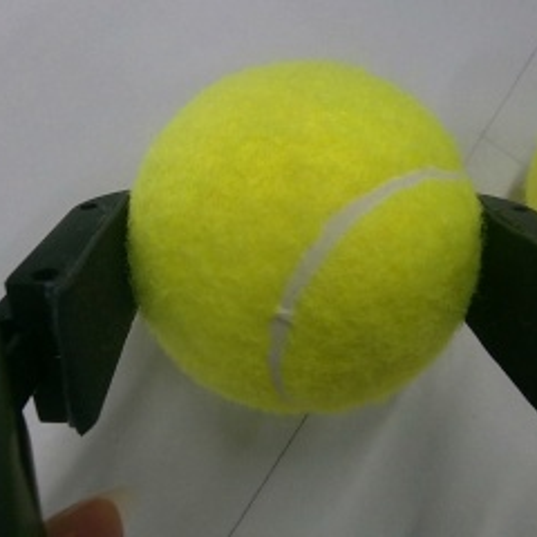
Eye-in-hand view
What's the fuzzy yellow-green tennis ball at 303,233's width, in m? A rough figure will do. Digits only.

0.06

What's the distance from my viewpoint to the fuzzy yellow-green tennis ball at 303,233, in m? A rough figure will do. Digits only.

0.07

